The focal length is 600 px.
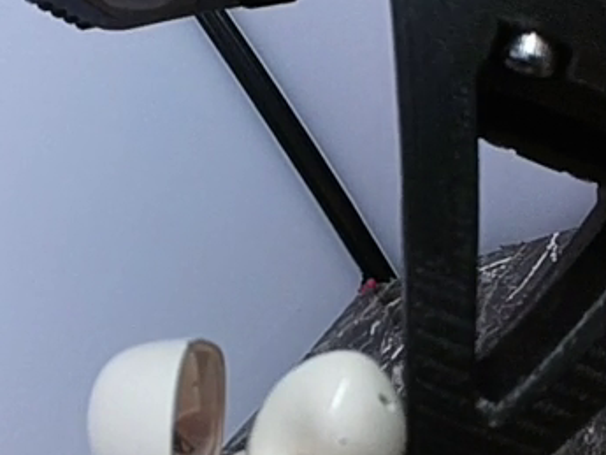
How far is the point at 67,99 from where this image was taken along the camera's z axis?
0.654m

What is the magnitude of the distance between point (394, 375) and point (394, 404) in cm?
50.5

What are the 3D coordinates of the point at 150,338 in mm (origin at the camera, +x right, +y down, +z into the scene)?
(-167, 121, 639)

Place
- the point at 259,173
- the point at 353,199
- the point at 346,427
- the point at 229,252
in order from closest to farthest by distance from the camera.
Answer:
the point at 346,427
the point at 229,252
the point at 259,173
the point at 353,199

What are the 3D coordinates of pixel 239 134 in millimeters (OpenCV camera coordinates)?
(-85, -126, 809)

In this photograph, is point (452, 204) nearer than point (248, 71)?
Yes

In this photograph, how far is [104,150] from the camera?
66.8cm

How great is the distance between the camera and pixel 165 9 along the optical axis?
11.3cm

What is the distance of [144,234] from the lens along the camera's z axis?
67.2cm

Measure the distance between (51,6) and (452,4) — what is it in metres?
0.080

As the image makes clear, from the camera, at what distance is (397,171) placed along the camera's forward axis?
0.797 metres

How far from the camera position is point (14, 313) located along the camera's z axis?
0.550 metres

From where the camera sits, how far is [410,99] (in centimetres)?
6.9

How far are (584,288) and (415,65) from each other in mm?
41

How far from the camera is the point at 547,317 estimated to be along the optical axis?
8.3 cm

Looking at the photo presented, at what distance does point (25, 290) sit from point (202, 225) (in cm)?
23.6

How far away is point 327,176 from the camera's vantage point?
2.811ft

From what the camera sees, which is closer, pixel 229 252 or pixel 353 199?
pixel 229 252

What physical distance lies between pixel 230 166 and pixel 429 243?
721 millimetres

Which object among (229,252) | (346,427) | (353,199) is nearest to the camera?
(346,427)

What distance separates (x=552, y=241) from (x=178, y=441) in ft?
1.953

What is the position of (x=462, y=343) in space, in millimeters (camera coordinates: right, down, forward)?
(21, 15, 76)
